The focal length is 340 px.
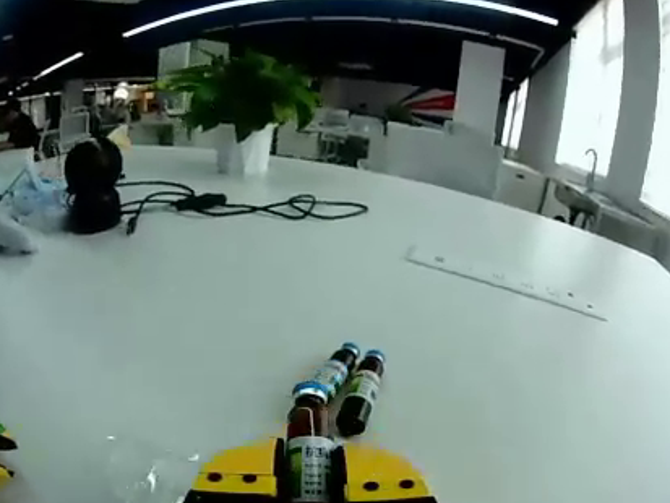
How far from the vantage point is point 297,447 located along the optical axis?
95 millimetres

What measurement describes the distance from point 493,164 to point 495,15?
431.9cm

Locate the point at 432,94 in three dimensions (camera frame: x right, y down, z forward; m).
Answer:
(1.706, -2.763, 5.420)

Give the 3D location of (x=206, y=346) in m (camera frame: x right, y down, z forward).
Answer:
(-0.098, 0.072, 0.243)

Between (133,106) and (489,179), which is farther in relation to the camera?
(133,106)

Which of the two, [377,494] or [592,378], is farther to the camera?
[592,378]

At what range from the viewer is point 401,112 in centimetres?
526.5

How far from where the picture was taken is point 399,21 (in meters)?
4.435

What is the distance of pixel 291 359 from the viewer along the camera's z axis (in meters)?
0.243

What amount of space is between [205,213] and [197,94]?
1.039 ft

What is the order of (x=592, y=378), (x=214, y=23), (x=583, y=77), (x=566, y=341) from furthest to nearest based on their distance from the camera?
(x=214, y=23) > (x=583, y=77) > (x=566, y=341) > (x=592, y=378)

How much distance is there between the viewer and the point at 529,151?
462.4 cm

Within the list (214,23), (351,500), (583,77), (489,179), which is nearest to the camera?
(351,500)

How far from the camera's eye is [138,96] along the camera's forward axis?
4824mm

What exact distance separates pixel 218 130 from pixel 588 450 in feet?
2.930

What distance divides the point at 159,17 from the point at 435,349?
20.760 feet

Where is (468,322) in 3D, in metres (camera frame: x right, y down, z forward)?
(0.133, 0.068, 0.319)

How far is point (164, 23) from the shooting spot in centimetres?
437.7

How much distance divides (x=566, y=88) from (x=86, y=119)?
6476mm

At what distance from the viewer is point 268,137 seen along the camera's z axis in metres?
0.855

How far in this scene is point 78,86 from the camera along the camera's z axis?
14.804ft

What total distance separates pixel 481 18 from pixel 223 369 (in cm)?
554.8

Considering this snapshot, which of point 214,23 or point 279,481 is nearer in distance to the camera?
point 279,481
